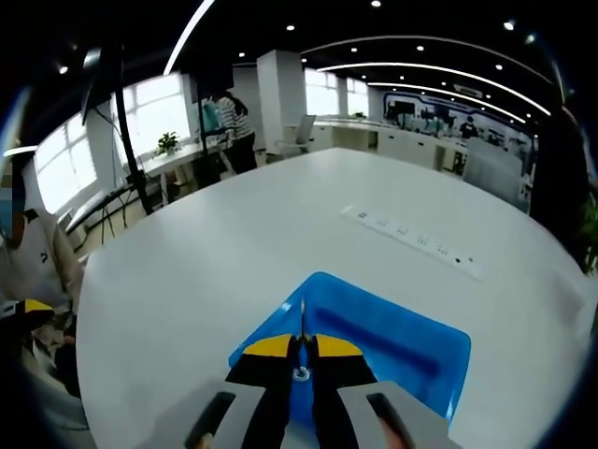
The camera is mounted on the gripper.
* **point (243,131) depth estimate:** 1.767 m.
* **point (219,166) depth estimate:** 2.111 m.
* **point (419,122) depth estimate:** 3.627 m.
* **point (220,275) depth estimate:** 0.267 m.
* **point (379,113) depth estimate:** 5.154 m.
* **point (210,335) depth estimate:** 0.189 m.
